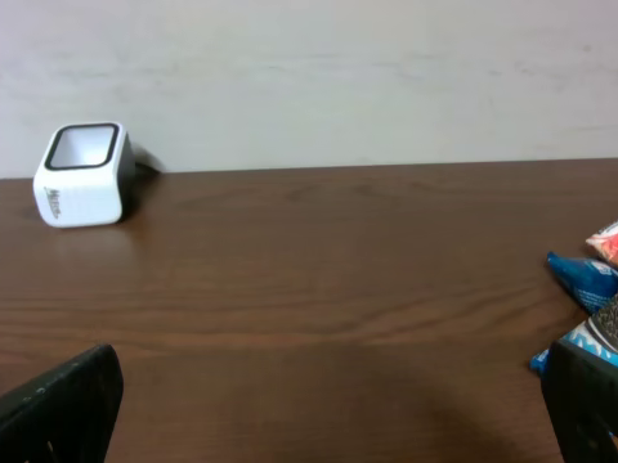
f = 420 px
(1) Would you say pixel (x=573, y=166) is behind pixel (x=0, y=306), depth-wise, from the camera's view? Reply YES or NO.
Solution: YES.
(2) Depth order question: does pixel (x=538, y=196) come after pixel (x=600, y=281) going away from the camera? Reply YES or NO.
Solution: YES.
(3) the depth at pixel (x=518, y=111), in centimeters?
Solution: 58.3
(4) Which object, pixel (x=228, y=91) or pixel (x=192, y=300), has more distance to the camera?
Solution: pixel (x=228, y=91)
(5) Next, the distance between pixel (x=192, y=300) and pixel (x=600, y=281). [centimeters]
Solution: 34.5
